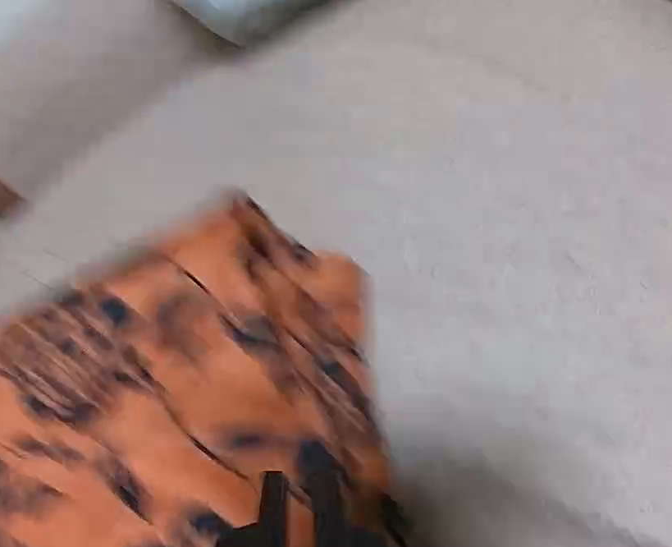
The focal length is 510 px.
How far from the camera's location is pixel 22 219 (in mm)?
645

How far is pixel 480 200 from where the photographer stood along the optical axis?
26.2 centimetres

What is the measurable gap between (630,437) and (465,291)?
0.10 m

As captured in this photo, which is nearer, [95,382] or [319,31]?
[95,382]

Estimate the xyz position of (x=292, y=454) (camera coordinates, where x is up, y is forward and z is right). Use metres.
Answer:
(-0.065, 0.173, -0.015)

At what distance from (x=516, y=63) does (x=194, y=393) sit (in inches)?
11.65

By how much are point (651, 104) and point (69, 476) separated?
0.36m

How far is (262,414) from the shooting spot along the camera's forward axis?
0.585 feet

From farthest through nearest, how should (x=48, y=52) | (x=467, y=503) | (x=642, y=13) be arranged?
(x=48, y=52) → (x=642, y=13) → (x=467, y=503)

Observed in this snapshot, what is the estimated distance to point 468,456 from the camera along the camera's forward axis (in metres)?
0.19

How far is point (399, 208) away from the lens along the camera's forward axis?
0.944 ft

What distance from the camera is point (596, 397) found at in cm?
17.8

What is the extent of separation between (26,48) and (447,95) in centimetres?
62.5

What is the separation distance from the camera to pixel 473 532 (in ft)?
0.56

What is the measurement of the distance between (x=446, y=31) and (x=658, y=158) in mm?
218

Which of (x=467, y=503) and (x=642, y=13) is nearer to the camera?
(x=467, y=503)

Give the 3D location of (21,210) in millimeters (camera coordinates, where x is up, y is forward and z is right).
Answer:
(115, 673, -479)

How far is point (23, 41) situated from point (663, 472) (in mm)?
855

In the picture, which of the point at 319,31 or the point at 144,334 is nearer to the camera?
the point at 144,334

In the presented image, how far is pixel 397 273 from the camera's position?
0.26 metres

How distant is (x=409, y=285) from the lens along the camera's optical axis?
0.830ft

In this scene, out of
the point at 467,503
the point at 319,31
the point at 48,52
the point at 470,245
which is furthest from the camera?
the point at 48,52

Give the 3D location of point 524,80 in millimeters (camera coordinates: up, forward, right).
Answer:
(130, 302, 125)
